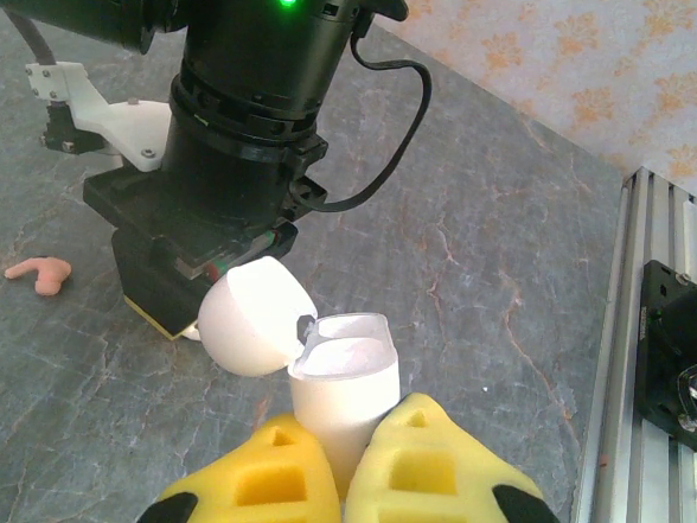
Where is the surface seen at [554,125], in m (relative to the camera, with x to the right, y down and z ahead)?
(0.290, -0.192, 0.659)

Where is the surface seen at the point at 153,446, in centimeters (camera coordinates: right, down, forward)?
(-9.8, 9.3, 23.1)

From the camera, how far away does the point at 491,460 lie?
6.8 cm

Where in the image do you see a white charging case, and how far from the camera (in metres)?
[346,395], 0.080 metres

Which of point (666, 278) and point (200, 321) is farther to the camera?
point (666, 278)

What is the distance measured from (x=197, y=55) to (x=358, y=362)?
127 mm

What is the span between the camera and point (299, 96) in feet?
0.549

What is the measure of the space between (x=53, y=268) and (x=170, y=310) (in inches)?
3.48

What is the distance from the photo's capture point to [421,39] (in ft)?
2.217

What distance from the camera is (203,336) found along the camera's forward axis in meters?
0.086

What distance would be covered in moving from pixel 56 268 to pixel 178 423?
0.112 meters

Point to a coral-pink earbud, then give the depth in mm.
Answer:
[50, 273], 256 mm

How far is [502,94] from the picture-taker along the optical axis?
2.192 feet

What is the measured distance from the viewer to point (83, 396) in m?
0.234

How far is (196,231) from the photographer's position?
19.2 centimetres

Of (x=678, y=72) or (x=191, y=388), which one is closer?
(x=191, y=388)

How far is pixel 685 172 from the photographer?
619 mm

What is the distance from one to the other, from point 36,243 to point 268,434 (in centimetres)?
26.6

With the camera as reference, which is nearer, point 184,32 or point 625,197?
point 184,32
